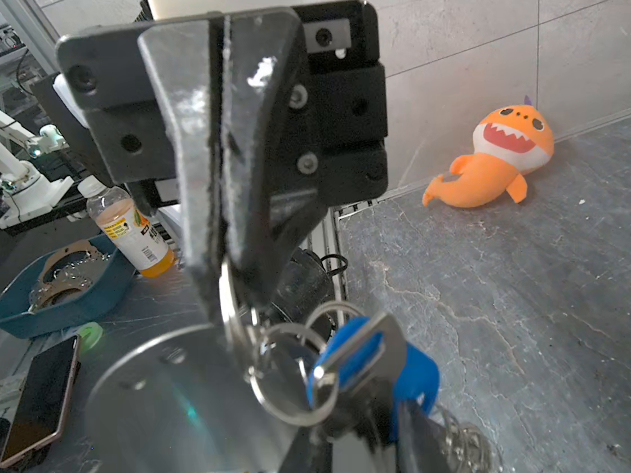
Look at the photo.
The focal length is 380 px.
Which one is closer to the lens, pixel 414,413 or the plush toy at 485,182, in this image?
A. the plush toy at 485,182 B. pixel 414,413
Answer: B.
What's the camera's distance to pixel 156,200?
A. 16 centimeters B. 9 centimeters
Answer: A.
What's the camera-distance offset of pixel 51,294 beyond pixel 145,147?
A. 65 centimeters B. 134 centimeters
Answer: A.
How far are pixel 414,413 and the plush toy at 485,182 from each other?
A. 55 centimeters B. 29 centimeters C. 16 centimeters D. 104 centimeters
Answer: A.
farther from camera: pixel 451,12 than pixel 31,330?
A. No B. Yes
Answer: A.
